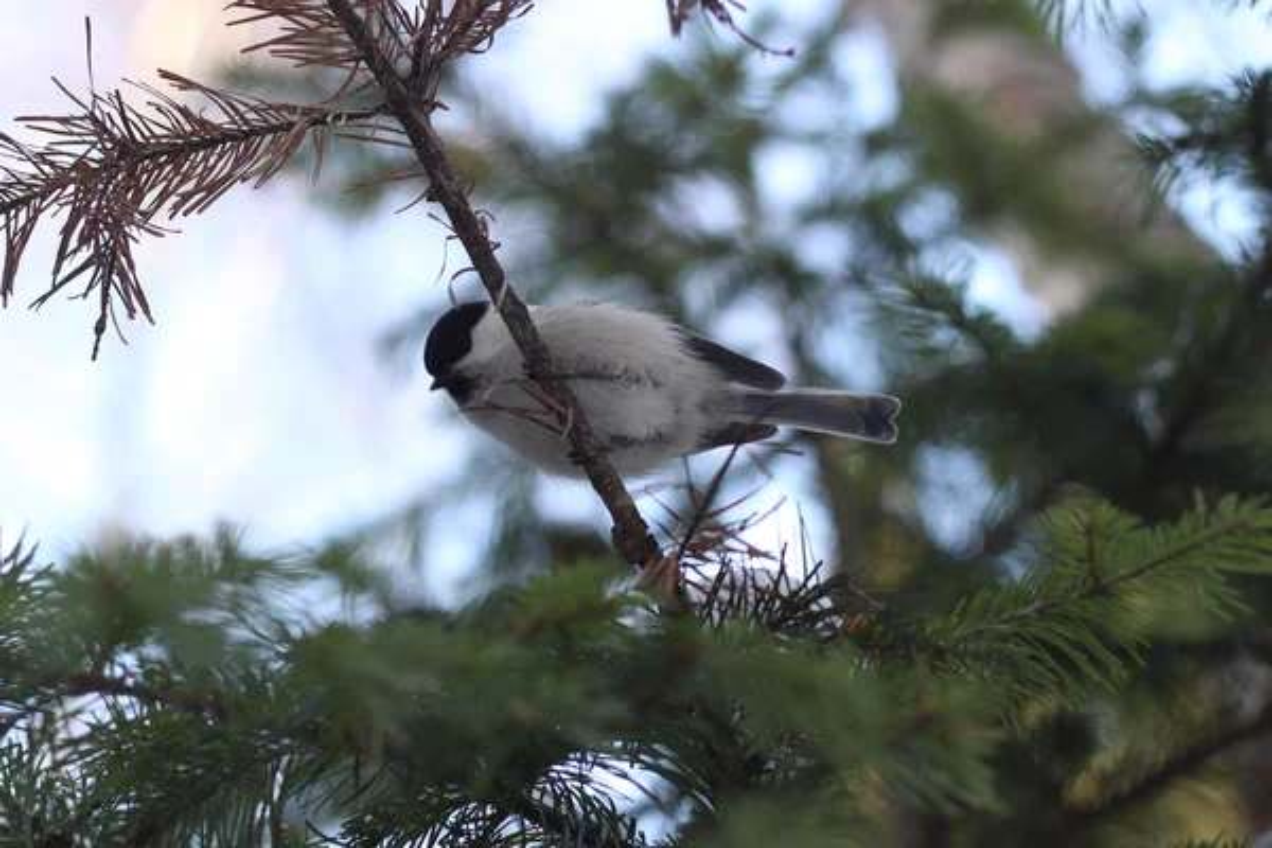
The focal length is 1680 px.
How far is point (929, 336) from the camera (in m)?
0.409
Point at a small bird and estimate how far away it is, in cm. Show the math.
Pixel: (632, 386)
Endpoints: (425, 361), (895, 425)
Size in pixels = sqrt((895 - 425)^2 + (425 - 361)^2) = 474 px
Actual size: about 11.2 cm
Depth = focal length * actual size / size in pixels = 1680 * 11.2 / 474 = 39.7 cm
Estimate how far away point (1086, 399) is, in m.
0.400
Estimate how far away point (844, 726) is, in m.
0.241
